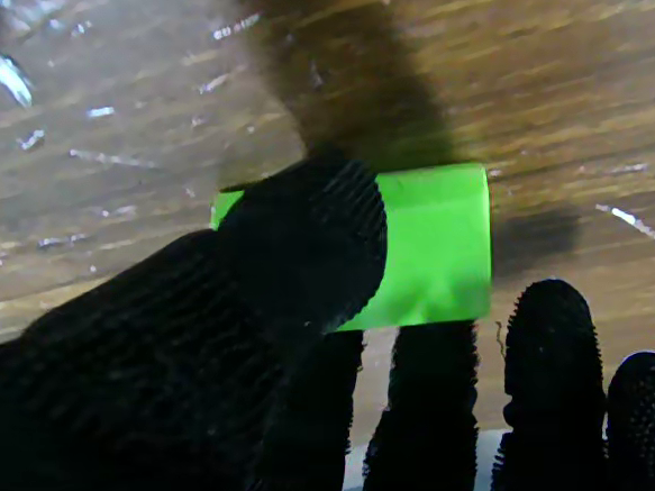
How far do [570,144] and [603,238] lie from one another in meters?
0.038

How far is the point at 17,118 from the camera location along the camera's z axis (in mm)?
90

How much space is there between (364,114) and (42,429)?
56mm

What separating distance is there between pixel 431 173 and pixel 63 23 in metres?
0.055

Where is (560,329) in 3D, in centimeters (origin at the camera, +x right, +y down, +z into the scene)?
(4.3, 1.6, 11.0)

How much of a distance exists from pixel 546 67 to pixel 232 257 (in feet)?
0.155

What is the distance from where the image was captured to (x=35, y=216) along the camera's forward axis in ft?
0.376

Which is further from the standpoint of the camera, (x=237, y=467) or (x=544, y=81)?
(x=544, y=81)

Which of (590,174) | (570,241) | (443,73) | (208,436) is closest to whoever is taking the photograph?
(208,436)

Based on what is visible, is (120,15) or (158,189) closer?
(120,15)

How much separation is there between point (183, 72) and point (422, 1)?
0.105ft

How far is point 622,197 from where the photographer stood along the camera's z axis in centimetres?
10.7

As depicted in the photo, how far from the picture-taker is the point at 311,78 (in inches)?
3.19

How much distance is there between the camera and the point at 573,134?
9.0 cm

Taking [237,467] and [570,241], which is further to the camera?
[570,241]

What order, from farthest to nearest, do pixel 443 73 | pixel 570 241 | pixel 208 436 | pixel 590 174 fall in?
pixel 570 241
pixel 590 174
pixel 443 73
pixel 208 436

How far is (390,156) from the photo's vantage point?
97mm

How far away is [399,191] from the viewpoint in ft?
0.326

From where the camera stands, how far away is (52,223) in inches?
4.61

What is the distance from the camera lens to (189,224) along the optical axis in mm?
117

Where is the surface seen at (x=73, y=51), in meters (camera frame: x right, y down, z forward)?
(-0.030, -0.024, 0.078)

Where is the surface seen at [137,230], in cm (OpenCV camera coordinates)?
(-3.5, -0.3, 11.9)
